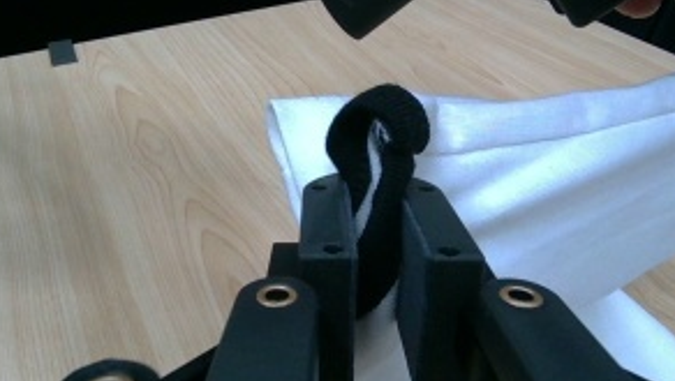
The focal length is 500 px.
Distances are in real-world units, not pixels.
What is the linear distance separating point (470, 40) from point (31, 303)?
42.6 centimetres

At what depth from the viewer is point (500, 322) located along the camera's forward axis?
0.216 feet

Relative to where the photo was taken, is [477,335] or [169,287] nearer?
[477,335]

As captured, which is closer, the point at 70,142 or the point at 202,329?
the point at 202,329

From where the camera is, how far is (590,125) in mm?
142

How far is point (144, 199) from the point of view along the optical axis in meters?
0.297

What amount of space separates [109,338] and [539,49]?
0.441m

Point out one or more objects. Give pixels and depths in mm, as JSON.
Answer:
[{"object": "white cloth", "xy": [551, 169], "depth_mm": 142}]

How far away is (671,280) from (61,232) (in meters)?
0.332

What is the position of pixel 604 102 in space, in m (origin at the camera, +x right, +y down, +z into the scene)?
(0.074, -0.025, 0.142)

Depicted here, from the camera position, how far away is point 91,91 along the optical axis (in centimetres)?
38.7

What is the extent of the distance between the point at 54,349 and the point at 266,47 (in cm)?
32.0

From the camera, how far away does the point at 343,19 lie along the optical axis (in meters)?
0.159

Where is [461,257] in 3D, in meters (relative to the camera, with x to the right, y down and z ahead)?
(0.019, 0.010, 0.076)

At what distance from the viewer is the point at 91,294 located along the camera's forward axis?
24.4 cm

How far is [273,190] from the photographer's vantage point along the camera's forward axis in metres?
0.309

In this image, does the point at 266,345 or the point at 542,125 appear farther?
the point at 542,125

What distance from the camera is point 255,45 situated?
46.1 cm
